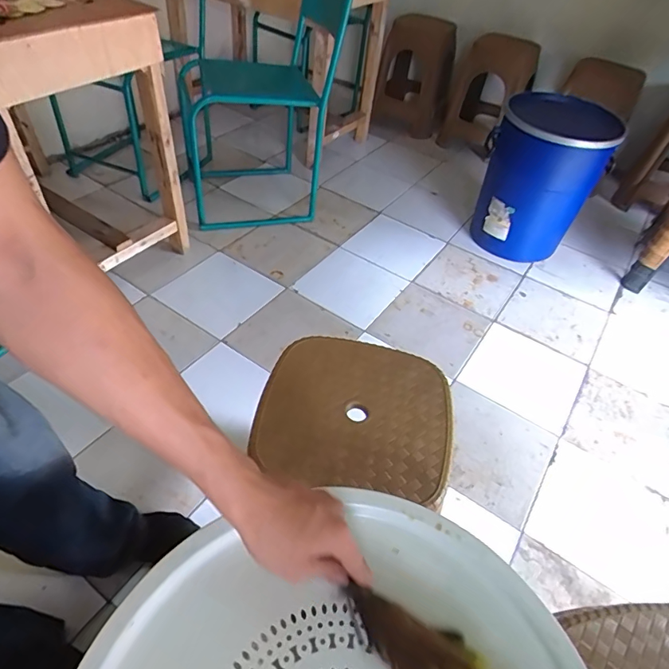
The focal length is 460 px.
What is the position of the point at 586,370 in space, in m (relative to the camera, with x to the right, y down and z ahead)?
(0.713, 0.102, 1.305)

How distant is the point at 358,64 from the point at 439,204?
2.780 ft

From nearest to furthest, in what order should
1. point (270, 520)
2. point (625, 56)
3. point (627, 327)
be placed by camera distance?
point (270, 520) < point (627, 327) < point (625, 56)

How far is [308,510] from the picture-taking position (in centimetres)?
39.0

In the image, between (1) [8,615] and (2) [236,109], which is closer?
(1) [8,615]

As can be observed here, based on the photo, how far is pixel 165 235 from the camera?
1.410 m

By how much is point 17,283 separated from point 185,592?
31.2 centimetres

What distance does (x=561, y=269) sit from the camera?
1.636m

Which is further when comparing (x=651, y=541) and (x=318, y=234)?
(x=318, y=234)

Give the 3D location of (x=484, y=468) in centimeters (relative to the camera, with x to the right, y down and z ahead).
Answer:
(35.3, 31.5, 108.4)

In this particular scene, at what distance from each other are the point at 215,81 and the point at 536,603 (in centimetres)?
159.1

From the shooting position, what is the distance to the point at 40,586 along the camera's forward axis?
840 millimetres

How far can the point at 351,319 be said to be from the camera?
1.440 meters

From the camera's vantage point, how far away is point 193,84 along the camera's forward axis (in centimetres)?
192.1

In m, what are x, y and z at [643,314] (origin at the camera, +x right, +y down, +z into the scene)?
(1.009, -0.064, 1.510)

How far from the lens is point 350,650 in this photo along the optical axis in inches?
16.45

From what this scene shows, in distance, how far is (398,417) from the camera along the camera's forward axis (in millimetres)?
641

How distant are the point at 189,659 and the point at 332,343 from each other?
1.419 feet

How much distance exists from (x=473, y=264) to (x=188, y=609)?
56.17 inches

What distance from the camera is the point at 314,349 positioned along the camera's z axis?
2.313 ft

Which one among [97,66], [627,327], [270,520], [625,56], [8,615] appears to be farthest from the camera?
[625,56]

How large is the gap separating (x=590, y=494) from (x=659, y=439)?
0.959ft

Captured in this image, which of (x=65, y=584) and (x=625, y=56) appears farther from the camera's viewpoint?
(x=625, y=56)
